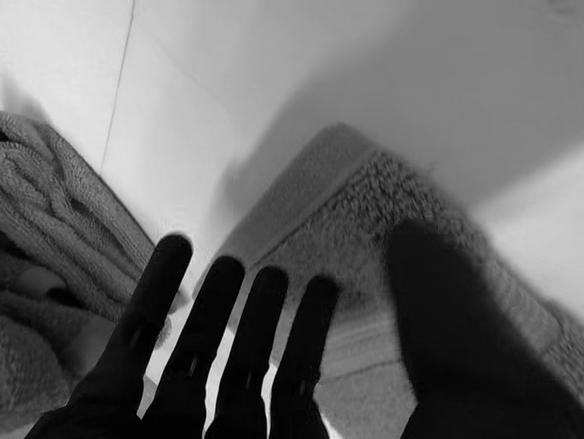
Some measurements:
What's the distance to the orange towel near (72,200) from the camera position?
approx. 0.248 m
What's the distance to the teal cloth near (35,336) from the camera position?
approx. 0.187 m
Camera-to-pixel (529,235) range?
approx. 0.126 m
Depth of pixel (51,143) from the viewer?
approx. 0.246 m
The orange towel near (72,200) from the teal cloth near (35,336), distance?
approx. 0.099 m
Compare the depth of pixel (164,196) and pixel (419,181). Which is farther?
pixel (164,196)
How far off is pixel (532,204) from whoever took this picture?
approx. 0.119 m
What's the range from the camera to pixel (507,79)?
approx. 0.103 m
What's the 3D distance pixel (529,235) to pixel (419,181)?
approx. 0.042 m
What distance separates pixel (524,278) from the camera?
approx. 0.134 m
